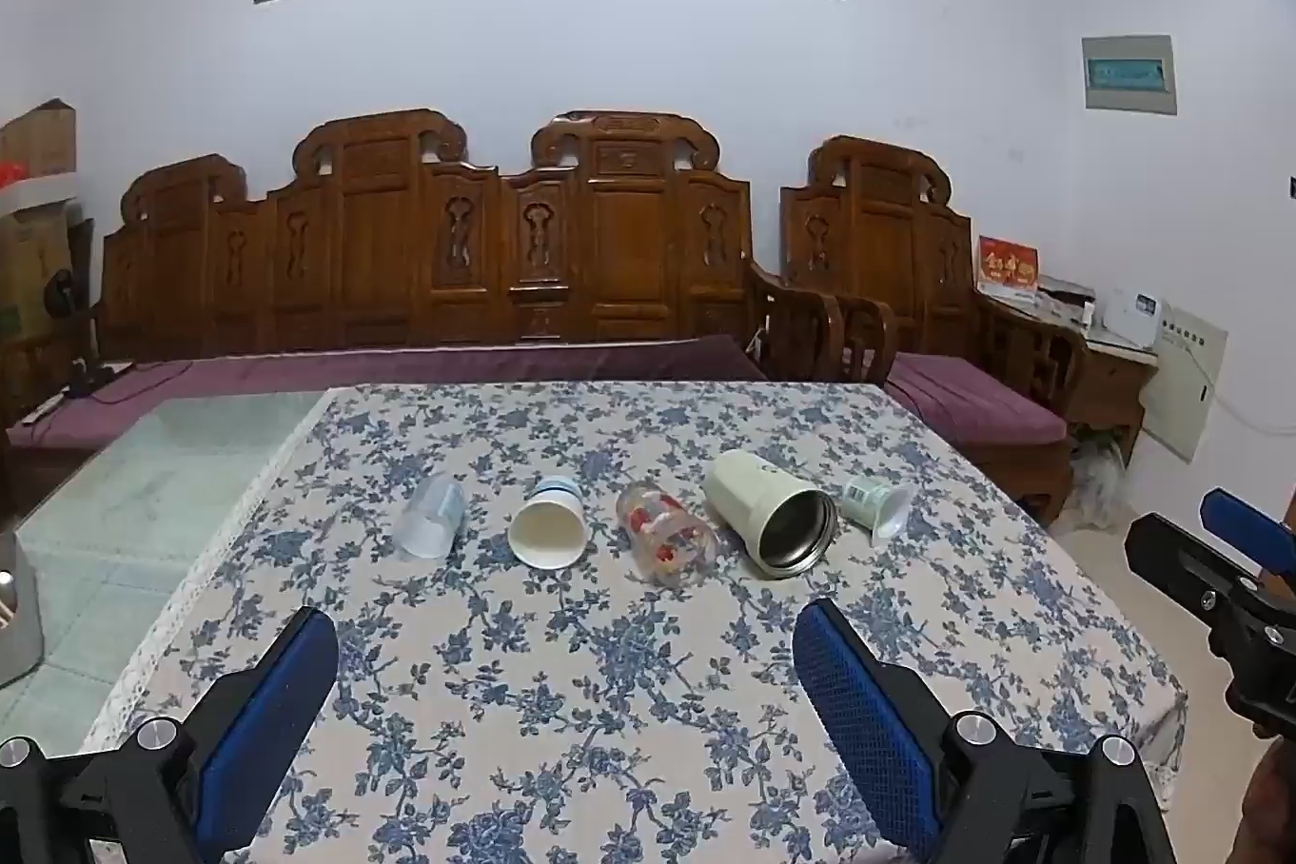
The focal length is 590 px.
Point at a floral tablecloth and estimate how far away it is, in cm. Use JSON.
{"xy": [568, 713], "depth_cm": 38.5}
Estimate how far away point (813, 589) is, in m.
0.500
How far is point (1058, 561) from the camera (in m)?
0.495
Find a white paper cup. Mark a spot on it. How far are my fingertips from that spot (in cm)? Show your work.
Where the fingertips would meet: pixel (566, 598), depth ≈ 13.1 cm
White paper cup: pixel (547, 524), depth ≈ 52.3 cm
Ahead = object depth - fingertip depth = 52.3 - 13.1 = 39.2 cm
Right of the fingertips ≈ -1.8 cm
Down from the fingertips ≈ 3.6 cm
Distance = √(ahead² + right² + down²) = √(39.2² + (-1.8)² + 3.6²) = 39.4 cm
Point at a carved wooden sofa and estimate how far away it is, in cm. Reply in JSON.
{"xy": [511, 256], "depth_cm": 153.9}
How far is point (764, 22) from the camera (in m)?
1.317
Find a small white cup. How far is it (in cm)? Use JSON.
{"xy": [879, 503], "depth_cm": 54.0}
